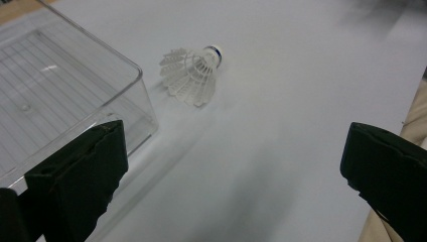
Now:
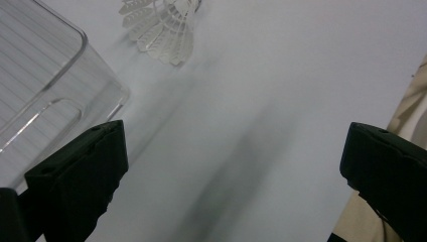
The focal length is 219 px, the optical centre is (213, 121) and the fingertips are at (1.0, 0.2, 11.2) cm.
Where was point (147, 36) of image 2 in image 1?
[176, 84]
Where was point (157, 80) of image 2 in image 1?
[182, 117]
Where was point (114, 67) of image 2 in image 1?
[152, 101]
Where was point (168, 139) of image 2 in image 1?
[188, 166]
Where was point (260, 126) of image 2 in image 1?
[270, 156]
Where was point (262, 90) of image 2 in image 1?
[271, 128]
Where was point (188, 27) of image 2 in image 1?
[210, 78]
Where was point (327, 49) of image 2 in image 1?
[327, 98]
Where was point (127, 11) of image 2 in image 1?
[165, 64]
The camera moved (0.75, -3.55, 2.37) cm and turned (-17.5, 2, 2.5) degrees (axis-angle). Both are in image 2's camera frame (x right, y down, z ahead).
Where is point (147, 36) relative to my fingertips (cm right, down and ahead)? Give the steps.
Same point in image 1: (176, 84)
Lens distortion: small
Without the rotation = (176, 84) rotated by (17.5, -2, -2.5) degrees = (160, 11)
Disparity in y = 11 - 36 = -25 px
Pixels from centre = 11 - 121 = -110 px
Depth = (focal length * move down - pixels from centre * move ahead) / disparity = (219 * (-3.55) - (-110) * 2.37) / (-25) = (-777.45 - (-260.7)) / (-25) = -516.75 / (-25) = 20.7 cm
Right of the camera = (x - centre x) * depth / focal length = (147 - 213) * 20.7 / 219 = -6.2 cm
Down from the camera = (y - centre y) * depth / focal length = (36 - 121) * 20.7 / 219 = -8.0 cm
Offset = (right, down, depth) - fingertips = (-6.2, -8.0, 20.7) - (1.0, 0.2, 11.2) = (-7.2, -8.2, 9.5) cm
Between the fingers? no
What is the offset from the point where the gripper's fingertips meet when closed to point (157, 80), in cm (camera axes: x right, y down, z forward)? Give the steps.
Same point in image 1: (182, 117)
Lens distortion: small
Without the rotation = (182, 117) rotated by (17.5, -2, -2.5) degrees = (171, 49)
Disparity in y = 49 - 80 = -31 px
Pixels from centre = 49 - 121 = -72 px
Depth = (focal length * move down - pixels from centre * move ahead) / disparity = (219 * (-3.55) - (-72) * 2.37) / (-31) = (-777.45 - (-170.64)) / (-31) = -606.81 / (-31) = 19.6 cm
Right of the camera = (x - centre x) * depth / focal length = (157 - 213) * 19.6 / 219 = -5.0 cm
Down from the camera = (y - centre y) * depth / focal length = (80 - 121) * 19.6 / 219 = -3.7 cm
Offset = (right, down, depth) - fingertips = (-5.0, -3.7, 19.6) - (1.0, 0.2, 11.2) = (-6.0, -3.9, 8.4) cm
Between the fingers? no
